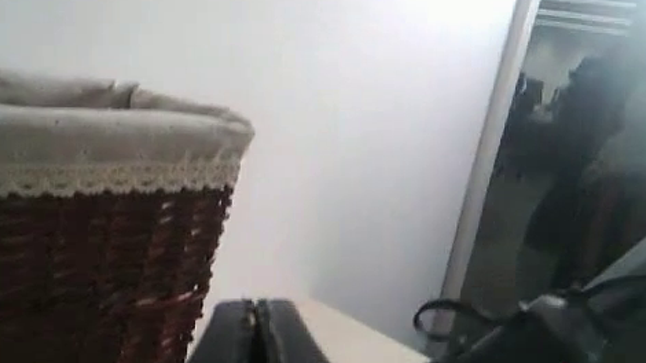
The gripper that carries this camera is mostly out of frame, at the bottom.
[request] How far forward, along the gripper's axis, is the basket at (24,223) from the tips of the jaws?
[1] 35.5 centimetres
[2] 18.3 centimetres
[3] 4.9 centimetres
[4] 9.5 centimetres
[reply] [1] 35.5 centimetres
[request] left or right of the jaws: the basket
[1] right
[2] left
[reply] [2] left
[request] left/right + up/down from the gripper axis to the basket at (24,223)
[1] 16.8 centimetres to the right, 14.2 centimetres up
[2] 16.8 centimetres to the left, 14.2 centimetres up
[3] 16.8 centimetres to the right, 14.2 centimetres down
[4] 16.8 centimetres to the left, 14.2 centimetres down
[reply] [4] 16.8 centimetres to the left, 14.2 centimetres down
